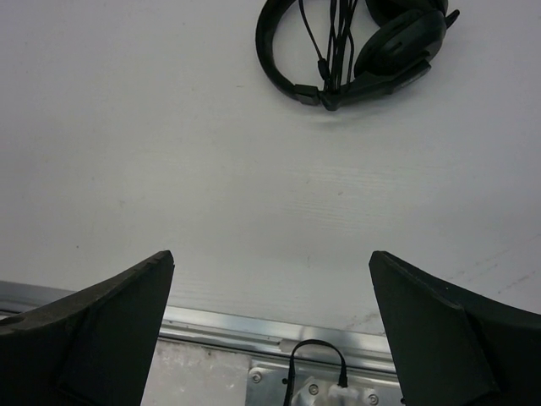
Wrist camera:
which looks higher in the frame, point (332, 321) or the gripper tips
the gripper tips
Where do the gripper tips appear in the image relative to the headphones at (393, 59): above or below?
below
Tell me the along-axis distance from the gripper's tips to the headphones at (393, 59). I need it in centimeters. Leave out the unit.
23.2
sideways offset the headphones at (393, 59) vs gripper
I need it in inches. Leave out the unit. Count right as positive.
+4.6
